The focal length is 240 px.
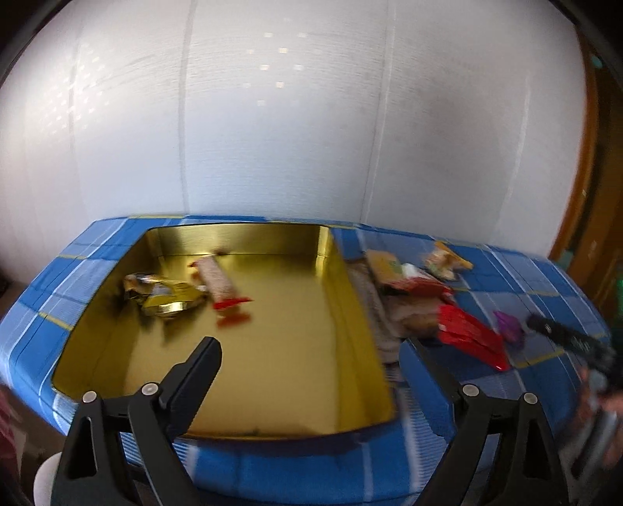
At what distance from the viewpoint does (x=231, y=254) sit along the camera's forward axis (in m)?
0.35

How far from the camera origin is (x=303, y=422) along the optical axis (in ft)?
0.57

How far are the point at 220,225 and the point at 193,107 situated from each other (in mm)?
278

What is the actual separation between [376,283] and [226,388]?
0.21m

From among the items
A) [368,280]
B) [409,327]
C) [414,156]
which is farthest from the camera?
[414,156]

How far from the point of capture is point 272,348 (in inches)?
9.20

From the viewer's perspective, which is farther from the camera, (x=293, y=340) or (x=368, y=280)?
(x=368, y=280)

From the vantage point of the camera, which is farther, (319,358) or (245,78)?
(245,78)

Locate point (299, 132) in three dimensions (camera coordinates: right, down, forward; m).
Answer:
(-0.015, -0.258, 0.399)

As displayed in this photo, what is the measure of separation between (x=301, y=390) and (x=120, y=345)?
20.7 centimetres

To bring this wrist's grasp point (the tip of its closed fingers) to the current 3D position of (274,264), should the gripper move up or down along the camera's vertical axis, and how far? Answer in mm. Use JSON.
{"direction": "up", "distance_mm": 42}

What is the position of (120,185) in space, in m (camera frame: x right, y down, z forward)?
(-0.463, -0.207, 0.434)

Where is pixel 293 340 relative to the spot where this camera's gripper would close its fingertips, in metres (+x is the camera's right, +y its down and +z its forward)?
(-0.014, 0.040, 0.113)

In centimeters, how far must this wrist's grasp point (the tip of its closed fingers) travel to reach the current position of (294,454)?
10.6

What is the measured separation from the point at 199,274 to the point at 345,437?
261 mm

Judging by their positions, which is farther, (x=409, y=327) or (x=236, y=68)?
(x=236, y=68)

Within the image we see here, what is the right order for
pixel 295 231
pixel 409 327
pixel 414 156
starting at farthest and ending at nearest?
1. pixel 414 156
2. pixel 295 231
3. pixel 409 327

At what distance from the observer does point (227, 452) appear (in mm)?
136

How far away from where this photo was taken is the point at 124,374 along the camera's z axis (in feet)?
0.57

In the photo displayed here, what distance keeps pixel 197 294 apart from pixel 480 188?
619 mm

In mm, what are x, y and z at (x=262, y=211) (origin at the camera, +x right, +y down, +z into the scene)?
(-94, -123, 492)

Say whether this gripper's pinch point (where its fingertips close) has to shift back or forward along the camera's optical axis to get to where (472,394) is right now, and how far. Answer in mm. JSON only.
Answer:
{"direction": "back", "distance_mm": 71}

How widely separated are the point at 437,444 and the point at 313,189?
0.46 metres

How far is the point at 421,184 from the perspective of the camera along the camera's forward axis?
0.45 meters

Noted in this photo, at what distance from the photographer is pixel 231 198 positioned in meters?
0.47

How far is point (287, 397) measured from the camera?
19.1 centimetres

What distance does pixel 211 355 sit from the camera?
0.09 meters
